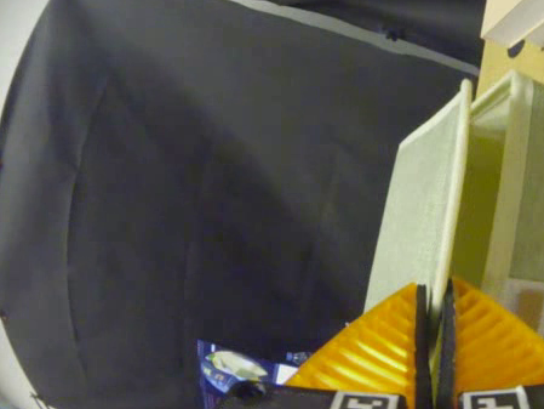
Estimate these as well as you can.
> how far away is the surface at x=373, y=231 from the camera in this shot
A) 1075 mm
B) 2086 mm
C) 4049 mm
D) 7858 mm
A
> I'd like the distance from the camera to the surface at x=536, y=262.
A) 243 mm
B) 146 mm
B
> Please estimate how far the surface at x=233, y=6 lies from the surface at x=536, y=262.
A) 3758 mm
B) 634 mm
C) 1147 mm
D) 2076 mm
C
> what is distance of the surface at x=267, y=270 to the camera
A) 4166 mm
B) 2207 mm
C) 1169 mm
D) 619 mm
C
> How far is the surface at x=233, y=6 from where the picture was taken?
A) 2218 mm
B) 478 mm
C) 1029 mm
D) 4779 mm
C
